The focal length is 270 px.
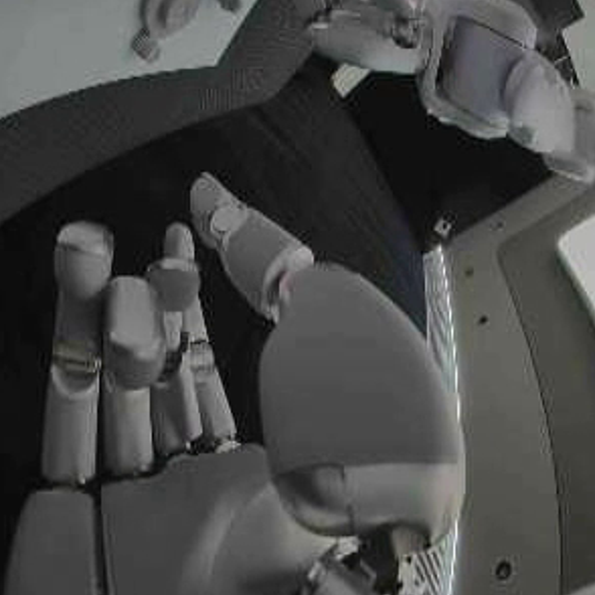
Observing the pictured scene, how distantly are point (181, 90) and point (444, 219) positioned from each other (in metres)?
3.129

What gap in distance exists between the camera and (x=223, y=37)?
0.913ft

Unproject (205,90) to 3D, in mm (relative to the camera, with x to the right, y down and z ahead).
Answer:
(-134, -264, 367)

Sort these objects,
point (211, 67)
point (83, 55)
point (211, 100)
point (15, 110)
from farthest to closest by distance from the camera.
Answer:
1. point (211, 100)
2. point (211, 67)
3. point (83, 55)
4. point (15, 110)

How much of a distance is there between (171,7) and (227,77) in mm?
266

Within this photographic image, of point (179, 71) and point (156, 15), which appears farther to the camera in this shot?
point (179, 71)

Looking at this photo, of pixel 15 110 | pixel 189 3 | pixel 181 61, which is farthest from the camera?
pixel 181 61

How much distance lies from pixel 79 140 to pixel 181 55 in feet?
0.449

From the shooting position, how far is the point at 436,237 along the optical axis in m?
2.979

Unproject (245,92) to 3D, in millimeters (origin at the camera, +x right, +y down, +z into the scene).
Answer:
(-97, -350, 513)

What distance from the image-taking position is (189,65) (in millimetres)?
272

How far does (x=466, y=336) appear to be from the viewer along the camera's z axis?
2150 mm

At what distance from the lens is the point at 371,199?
2441 millimetres

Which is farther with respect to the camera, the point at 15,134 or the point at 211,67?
the point at 211,67

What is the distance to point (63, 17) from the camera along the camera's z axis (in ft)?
0.310

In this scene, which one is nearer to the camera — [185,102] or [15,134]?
[15,134]

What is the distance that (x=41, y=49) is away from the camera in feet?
0.315

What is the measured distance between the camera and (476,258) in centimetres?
248.6

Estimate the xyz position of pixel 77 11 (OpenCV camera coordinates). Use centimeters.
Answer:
(-13.4, -15.4, 10.1)

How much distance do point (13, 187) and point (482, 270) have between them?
2996 millimetres

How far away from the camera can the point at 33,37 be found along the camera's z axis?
8.5 centimetres

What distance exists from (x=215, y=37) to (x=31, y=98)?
0.739 ft

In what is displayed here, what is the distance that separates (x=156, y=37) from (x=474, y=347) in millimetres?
2487
